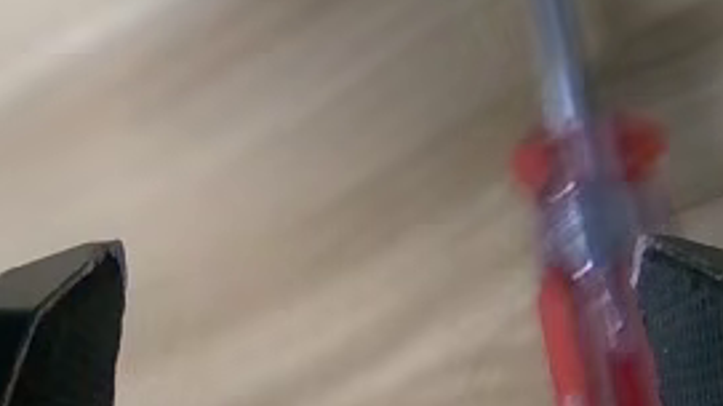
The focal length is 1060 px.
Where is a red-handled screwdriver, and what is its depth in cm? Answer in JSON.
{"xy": [590, 166], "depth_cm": 15.9}
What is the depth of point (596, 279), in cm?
15.7
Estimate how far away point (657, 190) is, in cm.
16.3
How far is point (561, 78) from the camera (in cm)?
16.9
